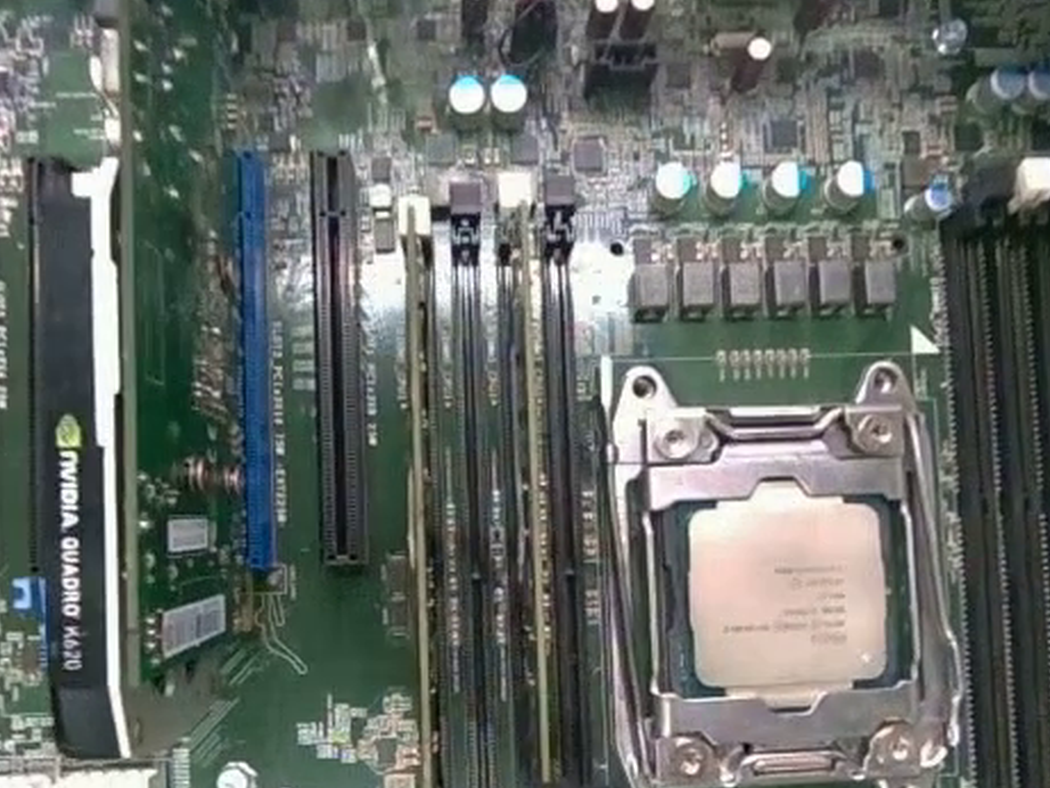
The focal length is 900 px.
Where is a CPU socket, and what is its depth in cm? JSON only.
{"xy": [786, 591], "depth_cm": 19.6}
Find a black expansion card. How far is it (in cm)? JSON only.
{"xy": [76, 470], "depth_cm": 12.9}
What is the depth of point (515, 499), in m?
0.200
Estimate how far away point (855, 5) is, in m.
0.212
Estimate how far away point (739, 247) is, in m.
0.206
